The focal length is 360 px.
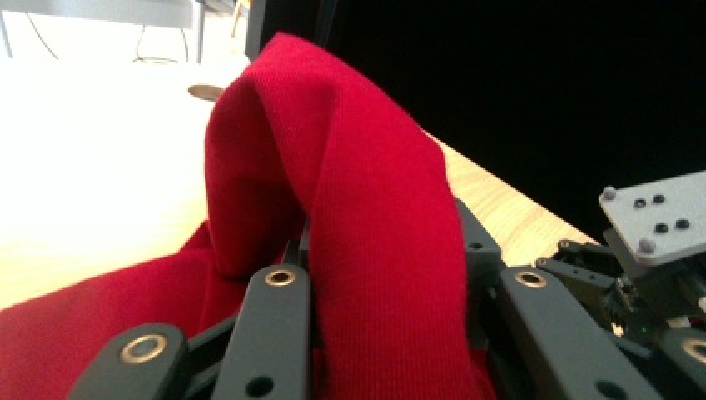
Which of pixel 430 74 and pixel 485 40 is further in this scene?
pixel 430 74

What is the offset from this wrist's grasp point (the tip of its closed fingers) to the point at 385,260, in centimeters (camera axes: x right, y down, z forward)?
(-0.3, 0.4, -4.2)

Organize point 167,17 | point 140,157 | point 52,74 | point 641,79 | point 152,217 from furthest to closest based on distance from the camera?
point 167,17 → point 641,79 → point 52,74 → point 140,157 → point 152,217

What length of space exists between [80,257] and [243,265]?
124mm

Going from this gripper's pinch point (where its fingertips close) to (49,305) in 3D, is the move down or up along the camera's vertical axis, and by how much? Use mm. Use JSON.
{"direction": "down", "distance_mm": 38}

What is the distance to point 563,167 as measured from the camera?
1.106 m

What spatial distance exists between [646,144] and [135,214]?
1.201m

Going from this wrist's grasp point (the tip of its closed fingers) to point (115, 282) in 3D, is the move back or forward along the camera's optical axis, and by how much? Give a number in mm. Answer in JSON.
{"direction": "forward", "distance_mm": 48}

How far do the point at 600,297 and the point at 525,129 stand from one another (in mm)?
1055

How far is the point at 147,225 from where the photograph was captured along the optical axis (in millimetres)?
232

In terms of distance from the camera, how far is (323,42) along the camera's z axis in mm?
1521

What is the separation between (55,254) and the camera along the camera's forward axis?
198mm

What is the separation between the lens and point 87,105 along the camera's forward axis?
0.324m

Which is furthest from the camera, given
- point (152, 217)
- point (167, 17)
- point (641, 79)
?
point (167, 17)

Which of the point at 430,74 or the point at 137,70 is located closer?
the point at 137,70

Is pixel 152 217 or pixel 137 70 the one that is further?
pixel 137 70

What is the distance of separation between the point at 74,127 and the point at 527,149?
1.173 m

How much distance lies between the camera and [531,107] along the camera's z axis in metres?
1.116

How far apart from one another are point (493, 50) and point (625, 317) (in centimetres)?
114.0

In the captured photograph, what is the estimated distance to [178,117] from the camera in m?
0.354

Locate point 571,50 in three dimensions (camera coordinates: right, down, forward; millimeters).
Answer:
(618, -422, 1012)

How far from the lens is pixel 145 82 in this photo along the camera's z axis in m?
0.394

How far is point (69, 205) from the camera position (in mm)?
227

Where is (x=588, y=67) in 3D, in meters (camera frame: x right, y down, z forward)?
(0.657, -0.370, 1.000)

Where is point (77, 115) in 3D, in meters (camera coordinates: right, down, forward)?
(-0.236, -0.073, 0.307)

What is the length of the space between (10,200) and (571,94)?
1.218m

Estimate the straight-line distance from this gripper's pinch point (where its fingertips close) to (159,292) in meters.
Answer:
0.109
